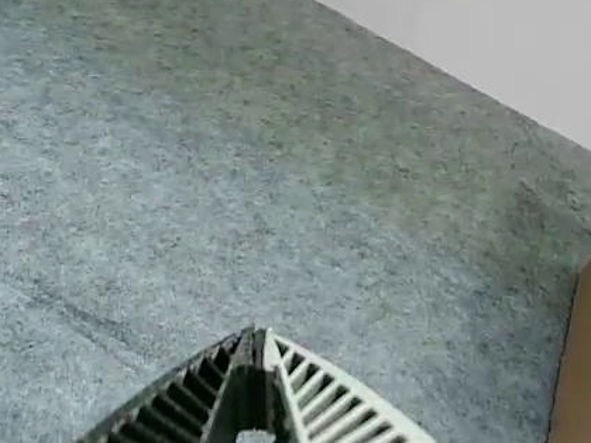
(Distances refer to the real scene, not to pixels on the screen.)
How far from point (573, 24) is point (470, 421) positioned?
27.1 cm

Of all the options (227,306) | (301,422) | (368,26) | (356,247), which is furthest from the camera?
(368,26)

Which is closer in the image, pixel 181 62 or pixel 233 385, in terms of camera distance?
pixel 233 385

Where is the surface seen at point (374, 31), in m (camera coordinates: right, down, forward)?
(0.054, -0.130, 0.445)

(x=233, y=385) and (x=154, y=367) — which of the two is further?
(x=154, y=367)

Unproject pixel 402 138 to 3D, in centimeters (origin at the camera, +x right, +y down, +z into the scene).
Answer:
(6.0, -4.6, 36.2)

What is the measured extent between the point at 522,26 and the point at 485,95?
4.8 centimetres

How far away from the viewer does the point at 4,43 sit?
1.031 ft

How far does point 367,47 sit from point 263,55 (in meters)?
0.084

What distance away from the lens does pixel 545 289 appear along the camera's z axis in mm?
309

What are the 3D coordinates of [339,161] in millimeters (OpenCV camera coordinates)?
(23, -31, 330)

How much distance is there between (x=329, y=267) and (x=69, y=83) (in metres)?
0.153

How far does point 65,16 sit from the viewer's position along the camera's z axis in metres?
0.345

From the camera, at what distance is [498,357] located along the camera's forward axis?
27.0cm

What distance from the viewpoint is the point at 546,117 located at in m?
0.436

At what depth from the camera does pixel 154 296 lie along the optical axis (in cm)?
23.8

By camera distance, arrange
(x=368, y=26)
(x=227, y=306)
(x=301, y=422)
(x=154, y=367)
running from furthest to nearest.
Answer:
(x=368, y=26) > (x=227, y=306) > (x=154, y=367) > (x=301, y=422)

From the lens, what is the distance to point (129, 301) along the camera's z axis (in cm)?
23.4

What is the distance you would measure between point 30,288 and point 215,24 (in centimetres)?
21.8

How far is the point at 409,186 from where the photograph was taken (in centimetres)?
33.3

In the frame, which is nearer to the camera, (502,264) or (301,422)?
(301,422)

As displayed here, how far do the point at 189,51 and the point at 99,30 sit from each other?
0.049 m

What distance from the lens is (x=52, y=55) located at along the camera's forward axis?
319 mm
